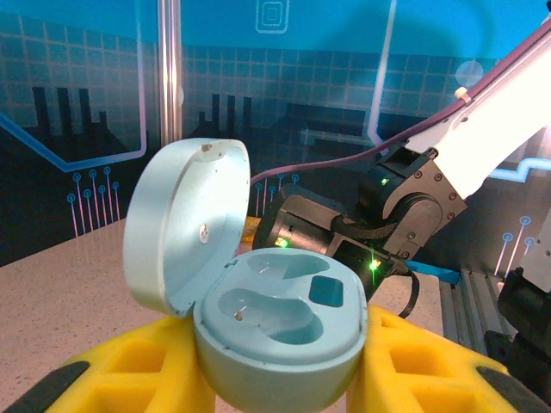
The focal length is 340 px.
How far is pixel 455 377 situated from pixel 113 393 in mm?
66

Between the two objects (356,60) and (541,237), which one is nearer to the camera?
(541,237)

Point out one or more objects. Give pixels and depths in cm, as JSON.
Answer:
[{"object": "open charging case", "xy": [281, 313], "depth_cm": 7.6}]

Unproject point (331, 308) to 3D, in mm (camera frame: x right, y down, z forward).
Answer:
(12, 23, 74)

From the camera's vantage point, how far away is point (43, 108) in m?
0.586

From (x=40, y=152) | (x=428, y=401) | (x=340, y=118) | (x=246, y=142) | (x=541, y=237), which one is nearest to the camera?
(x=428, y=401)

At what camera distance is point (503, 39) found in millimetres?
568

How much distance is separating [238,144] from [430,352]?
0.069m

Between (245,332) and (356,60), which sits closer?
(245,332)

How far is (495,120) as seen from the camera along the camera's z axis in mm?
261

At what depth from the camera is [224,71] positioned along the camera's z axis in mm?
783

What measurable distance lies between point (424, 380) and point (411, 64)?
68.1 cm

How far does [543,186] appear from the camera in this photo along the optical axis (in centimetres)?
59.8

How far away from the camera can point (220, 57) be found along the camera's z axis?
776 millimetres

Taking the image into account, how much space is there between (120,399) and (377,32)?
0.720 m

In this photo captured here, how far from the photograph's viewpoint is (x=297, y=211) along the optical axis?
281 mm

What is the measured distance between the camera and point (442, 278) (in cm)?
68.5

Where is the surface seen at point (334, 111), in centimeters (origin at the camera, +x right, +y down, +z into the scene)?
(12.5, -20.0, 70.9)
